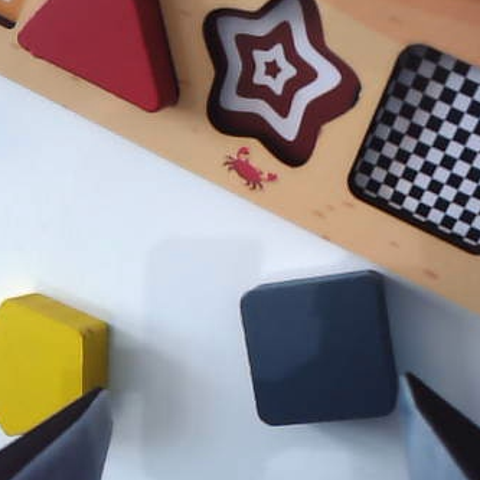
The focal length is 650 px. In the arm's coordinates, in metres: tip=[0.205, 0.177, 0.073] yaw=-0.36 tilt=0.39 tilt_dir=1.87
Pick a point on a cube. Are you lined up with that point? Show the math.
Cube: at (322, 348)
Spot straight below the gripper: (268, 384)
Gap right in the image ≈ 0.012 m
Gap up in the image ≈ 0.010 m
Image right, in the arm's axes = (cos(yaw), sin(yaw)) = (cos(-0.36), sin(-0.36)) = (0.936, -0.352)
Image up, in the arm's axes = (-sin(yaw), cos(yaw)) = (0.352, 0.936)
Move = gap right · image right + gap up · image up = 0.012 · (0.936, -0.352) + 0.010 · (0.352, 0.936) = (0.015, 0.005) m
Target = tip + move = (0.205, 0.177) + (0.015, 0.005) = (0.220, 0.182) m
Length of the move = √(0.015² + 0.005²) = 0.016 m
Lined up (within 0.02 m)? 0.016 < 0.02, so yes
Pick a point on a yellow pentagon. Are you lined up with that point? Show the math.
Yellow pentagon: at (36, 362)
Spot straight below the gripper: (268, 384)
Gap right in the image ≈ -0.059 m
Gap up in the image ≈ -0.003 m
Image right, in the arm's axes = (cos(yaw), sin(yaw)) = (cos(-0.36), sin(-0.36)) = (0.936, -0.352)
Image up, in the arm's axes = (-sin(yaw), cos(yaw)) = (0.352, 0.936)
Move = gap right · image right + gap up · image up = -0.059 · (0.936, -0.352) + (-0.003) · (0.352, 0.936) = (-0.056, 0.018) m
Target = tip + move = (0.205, 0.177) + (-0.056, 0.018) = (0.149, 0.195) m
Length of the move = √((-0.056)² + 0.018²) = 0.059 m
Lined up (within 0.02 m)? 0.059 ≥ 0.02, so no
